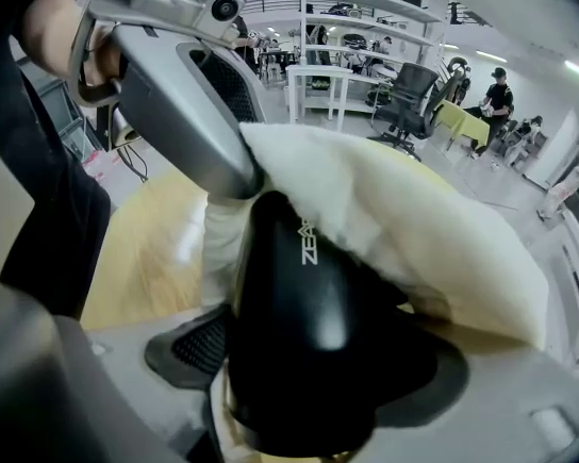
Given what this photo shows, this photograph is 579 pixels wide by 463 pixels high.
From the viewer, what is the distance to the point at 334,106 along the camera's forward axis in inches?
82.40

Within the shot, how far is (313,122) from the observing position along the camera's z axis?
2142 millimetres

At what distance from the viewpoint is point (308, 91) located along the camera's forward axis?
2414 mm

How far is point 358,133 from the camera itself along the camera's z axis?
190.5 centimetres
